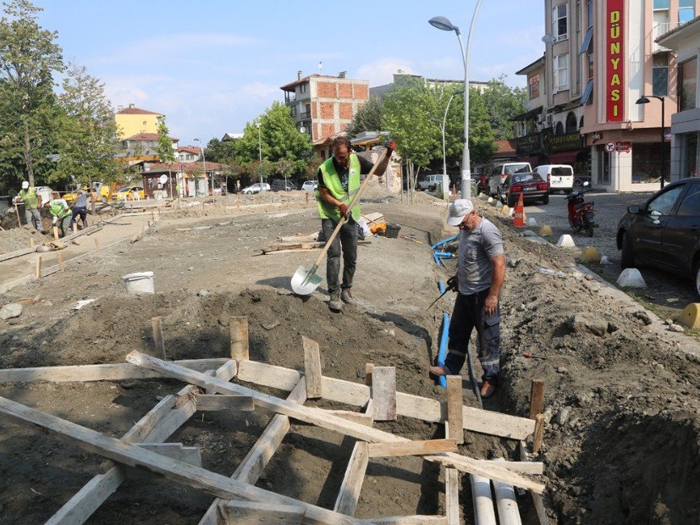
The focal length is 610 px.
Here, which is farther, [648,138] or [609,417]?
[648,138]

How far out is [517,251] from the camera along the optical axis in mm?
12331

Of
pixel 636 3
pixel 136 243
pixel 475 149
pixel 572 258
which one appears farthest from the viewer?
pixel 475 149

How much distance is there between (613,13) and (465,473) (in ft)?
114

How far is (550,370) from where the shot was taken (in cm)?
523

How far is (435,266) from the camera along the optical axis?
11941 millimetres

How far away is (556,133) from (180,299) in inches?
1699

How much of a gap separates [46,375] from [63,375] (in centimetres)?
14

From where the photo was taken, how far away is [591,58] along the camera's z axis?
37.7 m

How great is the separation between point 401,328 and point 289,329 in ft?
4.39

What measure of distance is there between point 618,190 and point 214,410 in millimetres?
34872

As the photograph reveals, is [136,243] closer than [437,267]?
No

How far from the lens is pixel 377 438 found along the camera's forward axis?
3747 mm

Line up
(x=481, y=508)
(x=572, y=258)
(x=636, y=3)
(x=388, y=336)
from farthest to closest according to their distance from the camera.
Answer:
(x=636, y=3), (x=572, y=258), (x=388, y=336), (x=481, y=508)

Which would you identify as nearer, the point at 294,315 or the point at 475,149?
the point at 294,315

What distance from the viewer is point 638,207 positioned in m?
9.96

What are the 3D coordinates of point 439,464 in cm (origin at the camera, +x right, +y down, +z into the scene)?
(58, 130, 395)

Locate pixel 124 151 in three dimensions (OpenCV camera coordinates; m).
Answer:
(-10.07, -4.96, 26.88)

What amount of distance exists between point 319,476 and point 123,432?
141 cm

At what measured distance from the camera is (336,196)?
6.75 m

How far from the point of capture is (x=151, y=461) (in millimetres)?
3145

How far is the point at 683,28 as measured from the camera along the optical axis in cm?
2357

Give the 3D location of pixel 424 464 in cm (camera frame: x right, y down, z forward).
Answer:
(53, 145, 439)
